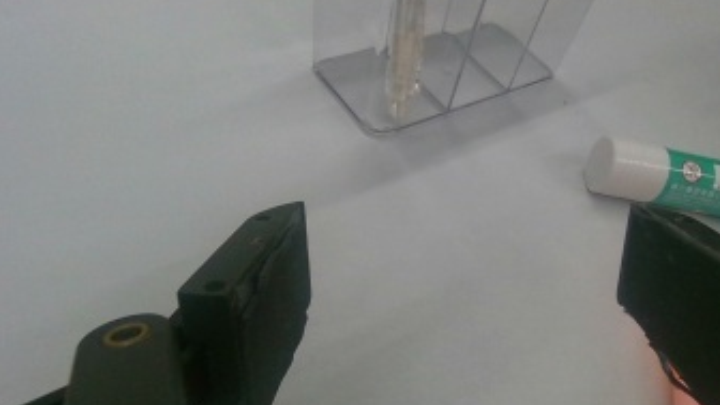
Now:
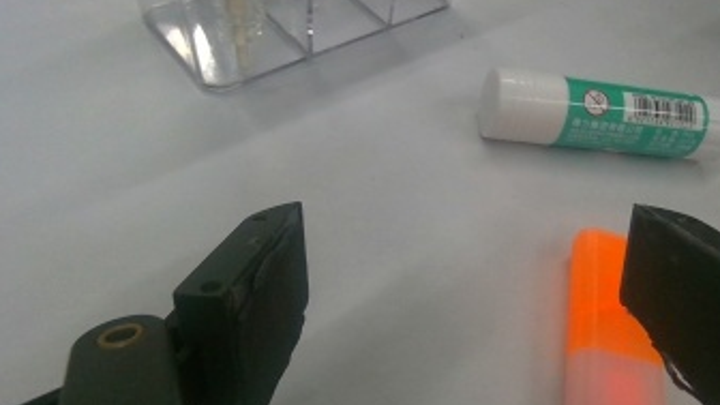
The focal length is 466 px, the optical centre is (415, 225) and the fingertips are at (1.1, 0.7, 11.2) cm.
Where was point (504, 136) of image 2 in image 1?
[609, 192]
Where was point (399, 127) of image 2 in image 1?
[521, 177]
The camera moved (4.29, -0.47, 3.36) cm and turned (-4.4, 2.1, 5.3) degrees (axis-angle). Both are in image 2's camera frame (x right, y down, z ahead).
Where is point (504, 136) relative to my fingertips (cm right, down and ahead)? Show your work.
Match in image 1: (609, 192)
Lens distortion: small
Corrected for the turn = (609, 192) rotated by (4.4, -2.1, -5.3) degrees = (586, 140)
Shift in x = 586 − 504 = 82 px
Pixels from centre = 586 − 415 = 171 px
Depth = (focal length × move right − pixels from centre × move ahead) / shift = (466 × 4.29 − 171 × 3.36) / 82 = (1999.14 − 574.56) / 82 = 1424.58 / 82 = 17.4 cm
Right of the camera = (x − centre x) × depth / focal length = (504 − 415) × 17.4 / 466 = 3.3 cm
Down from the camera = (y − centre y) × depth / focal length = (136 − 225) × 17.4 / 466 = -3.3 cm
From the fingertips = (right, down, depth) − fingertips = (3.3, -3.3, 17.4) − (1.1, 0.7, 11.2) = (2.2, -4.0, 6.2) cm
If I closed now, would that point be between the fingertips? no
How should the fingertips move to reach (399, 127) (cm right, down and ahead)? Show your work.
Match in image 1: (521, 177)
Lens distortion: small
Corrected for the turn = (521, 177) rotated by (4.4, -2.1, -5.3) degrees = (498, 132)
Shift in x = 498 − 399 = 99 px
Pixels from centre = 498 − 415 = 83 px
Depth = (focal length × move right − pixels from centre × move ahead) / shift = (466 × 4.29 − 83 × 3.36) / 99 = (1999.14 − 278.88) / 99 = 1720.26 / 99 = 17.4 cm
Right of the camera = (x − centre x) × depth / focal length = (399 − 415) × 17.4 / 466 = -0.6 cm
Down from the camera = (y − centre y) × depth / focal length = (127 − 225) × 17.4 / 466 = -3.7 cm
From the fingertips = (right, down, depth) − fingertips = (-0.6, -3.7, 17.4) − (1.1, 0.7, 11.2) = (-1.7, -4.4, 6.2) cm
If I closed now, would that point be between the fingertips? no
